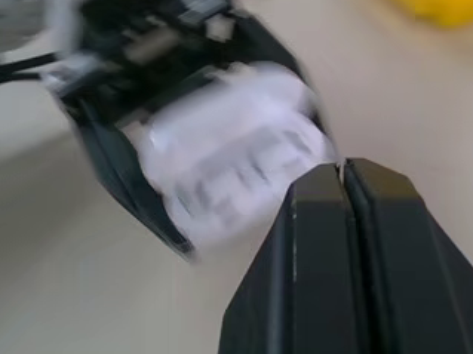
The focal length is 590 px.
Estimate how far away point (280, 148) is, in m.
0.172
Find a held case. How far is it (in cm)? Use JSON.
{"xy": [235, 159], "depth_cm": 17.0}
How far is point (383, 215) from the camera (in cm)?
7.3
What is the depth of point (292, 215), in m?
0.073
